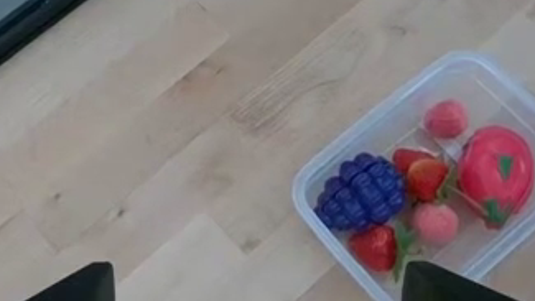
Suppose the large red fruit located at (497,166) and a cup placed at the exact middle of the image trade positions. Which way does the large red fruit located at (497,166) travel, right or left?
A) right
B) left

B

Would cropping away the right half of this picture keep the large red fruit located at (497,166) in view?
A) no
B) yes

A

